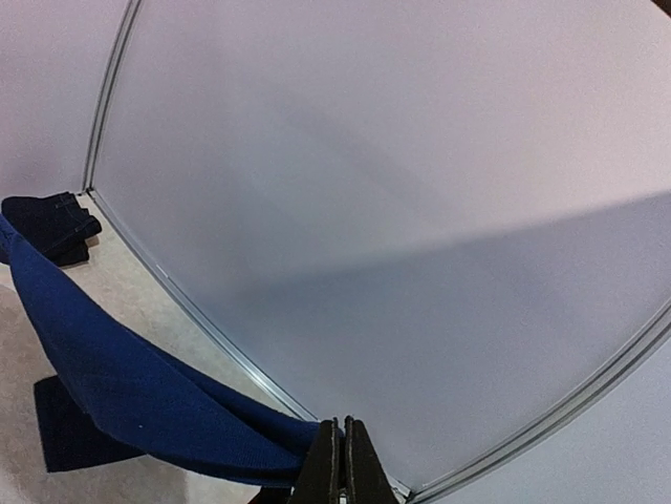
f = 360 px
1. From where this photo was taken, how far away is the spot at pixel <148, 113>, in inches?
27.1
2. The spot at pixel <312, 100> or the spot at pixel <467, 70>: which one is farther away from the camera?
spot at pixel <312, 100>
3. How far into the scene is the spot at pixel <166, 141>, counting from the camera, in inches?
26.9
